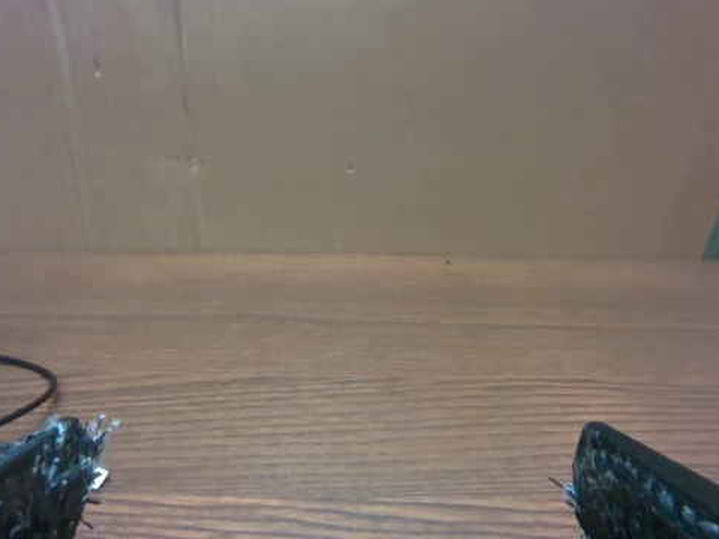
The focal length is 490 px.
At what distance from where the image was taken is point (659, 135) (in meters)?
0.591

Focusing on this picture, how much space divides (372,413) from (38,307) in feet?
1.234

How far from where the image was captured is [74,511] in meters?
0.085

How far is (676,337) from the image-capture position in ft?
1.578

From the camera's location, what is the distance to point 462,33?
54.1 cm

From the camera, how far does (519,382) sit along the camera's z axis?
410 millimetres

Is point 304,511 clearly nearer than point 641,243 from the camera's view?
Yes

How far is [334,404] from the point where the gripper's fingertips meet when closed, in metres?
0.292

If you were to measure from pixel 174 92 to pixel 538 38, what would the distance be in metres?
0.418

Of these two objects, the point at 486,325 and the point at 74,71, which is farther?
the point at 74,71

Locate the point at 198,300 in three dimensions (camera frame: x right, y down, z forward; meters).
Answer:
(-0.174, 0.033, 0.518)

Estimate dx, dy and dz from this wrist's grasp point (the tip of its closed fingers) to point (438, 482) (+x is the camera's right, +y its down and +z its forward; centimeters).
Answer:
(5.4, 10.3, 22.0)

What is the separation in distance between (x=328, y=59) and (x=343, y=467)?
1.424 feet

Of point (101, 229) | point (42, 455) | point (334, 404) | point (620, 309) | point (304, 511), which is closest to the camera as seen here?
point (42, 455)

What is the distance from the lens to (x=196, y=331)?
0.463 metres

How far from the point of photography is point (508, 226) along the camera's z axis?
0.637 metres

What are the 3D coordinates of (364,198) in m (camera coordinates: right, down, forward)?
(0.006, -0.090, 0.617)

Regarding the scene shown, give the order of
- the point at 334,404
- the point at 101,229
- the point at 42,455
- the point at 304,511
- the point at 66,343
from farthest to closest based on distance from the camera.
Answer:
the point at 101,229 → the point at 66,343 → the point at 334,404 → the point at 304,511 → the point at 42,455

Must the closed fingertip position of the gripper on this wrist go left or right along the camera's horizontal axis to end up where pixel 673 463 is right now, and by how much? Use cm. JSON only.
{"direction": "right", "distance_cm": 5.2}

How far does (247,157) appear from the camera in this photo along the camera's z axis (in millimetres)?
591

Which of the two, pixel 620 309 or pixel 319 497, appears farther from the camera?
pixel 620 309

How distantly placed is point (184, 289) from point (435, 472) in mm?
346

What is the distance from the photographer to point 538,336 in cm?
47.6

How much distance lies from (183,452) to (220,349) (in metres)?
0.123

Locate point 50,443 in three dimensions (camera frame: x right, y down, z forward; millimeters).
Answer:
(-51, 29, 78)

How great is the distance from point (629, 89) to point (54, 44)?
25.91 inches

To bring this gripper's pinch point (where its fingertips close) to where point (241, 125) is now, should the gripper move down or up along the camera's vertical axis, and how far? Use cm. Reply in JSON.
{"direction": "up", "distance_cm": 20.7}
